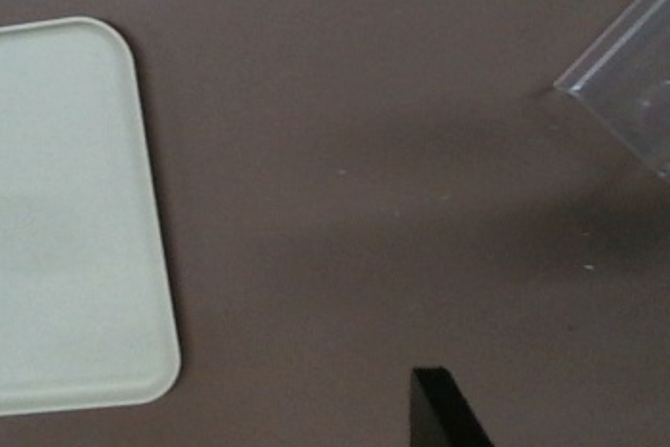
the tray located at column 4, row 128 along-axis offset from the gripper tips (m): 0.34
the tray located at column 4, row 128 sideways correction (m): left 0.15
